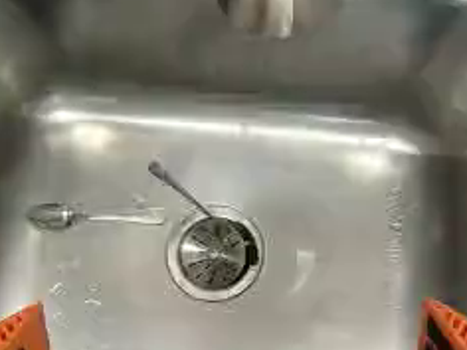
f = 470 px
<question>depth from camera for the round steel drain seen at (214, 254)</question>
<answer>Its depth is about 0.54 metres.</answer>
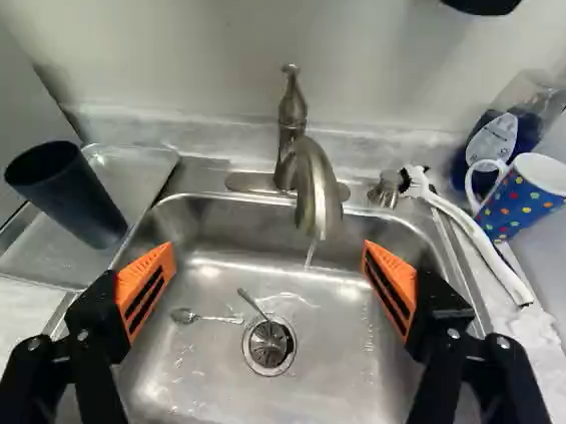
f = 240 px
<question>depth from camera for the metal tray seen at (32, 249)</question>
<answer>Its depth is about 0.41 metres.</answer>
